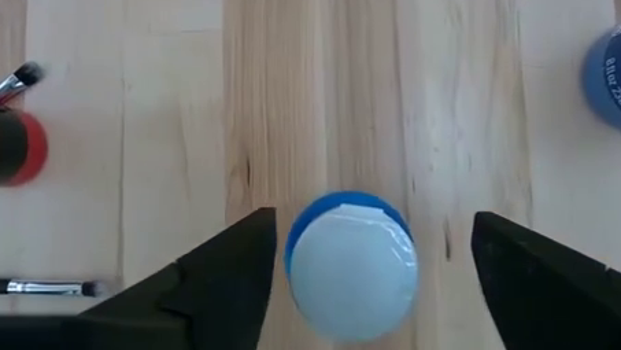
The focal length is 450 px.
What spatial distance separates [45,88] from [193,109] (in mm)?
66

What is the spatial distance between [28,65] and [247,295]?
17.2cm

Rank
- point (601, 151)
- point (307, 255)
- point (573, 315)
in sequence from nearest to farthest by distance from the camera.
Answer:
point (573, 315) < point (307, 255) < point (601, 151)

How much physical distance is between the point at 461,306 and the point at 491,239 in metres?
0.104

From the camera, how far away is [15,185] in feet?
0.637

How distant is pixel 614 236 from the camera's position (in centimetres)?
18.3

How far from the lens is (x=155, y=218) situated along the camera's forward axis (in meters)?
0.193

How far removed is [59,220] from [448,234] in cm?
16.5

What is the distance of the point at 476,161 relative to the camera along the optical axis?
0.614ft

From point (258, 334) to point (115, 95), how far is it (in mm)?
142

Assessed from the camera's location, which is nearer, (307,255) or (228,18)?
(307,255)

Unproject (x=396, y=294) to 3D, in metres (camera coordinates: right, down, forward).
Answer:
(0.017, 0.023, 0.087)

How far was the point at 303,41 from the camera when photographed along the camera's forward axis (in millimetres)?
193

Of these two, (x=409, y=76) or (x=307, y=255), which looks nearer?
(x=307, y=255)

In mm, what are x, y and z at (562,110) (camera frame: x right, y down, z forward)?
(110, -28, 186)

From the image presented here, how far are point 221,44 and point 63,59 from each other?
0.228 feet

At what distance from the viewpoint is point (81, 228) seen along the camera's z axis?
0.194m

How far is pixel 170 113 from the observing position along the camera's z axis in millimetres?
194

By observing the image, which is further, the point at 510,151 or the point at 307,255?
the point at 510,151

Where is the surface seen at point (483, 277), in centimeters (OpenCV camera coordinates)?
(3.9, 2.3, 9.8)

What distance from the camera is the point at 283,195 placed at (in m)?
0.191

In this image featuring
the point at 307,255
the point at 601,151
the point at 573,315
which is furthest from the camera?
the point at 601,151

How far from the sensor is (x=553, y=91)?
7.33 inches
